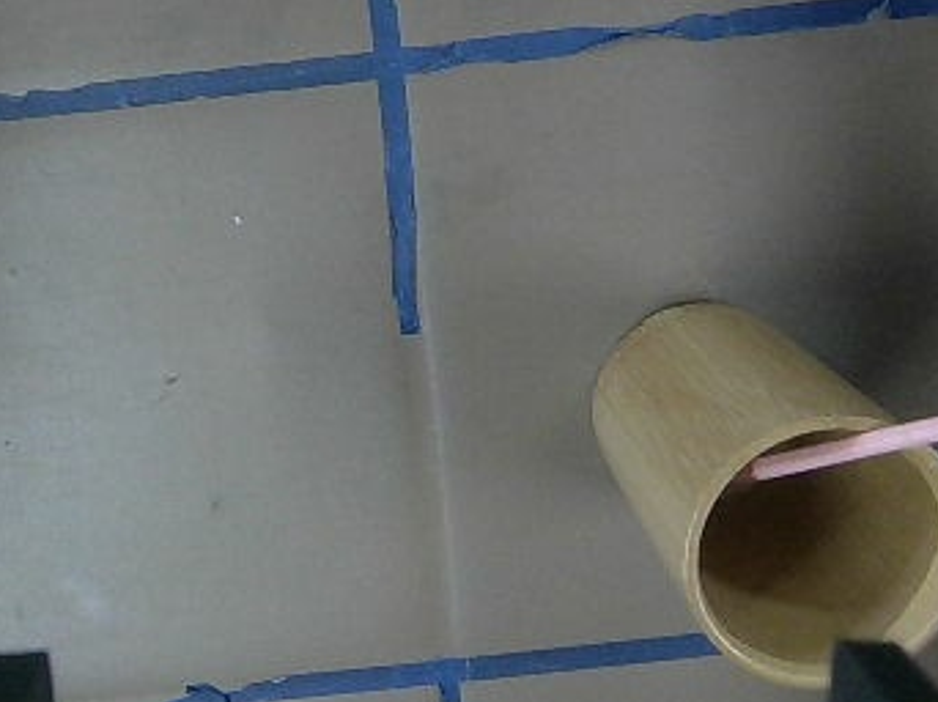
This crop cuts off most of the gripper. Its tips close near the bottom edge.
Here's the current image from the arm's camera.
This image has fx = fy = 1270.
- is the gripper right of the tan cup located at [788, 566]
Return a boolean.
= false
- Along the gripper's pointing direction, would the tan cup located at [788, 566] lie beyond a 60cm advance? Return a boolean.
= false
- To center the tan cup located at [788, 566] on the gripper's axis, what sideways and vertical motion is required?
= right 13.6cm / down 8.3cm
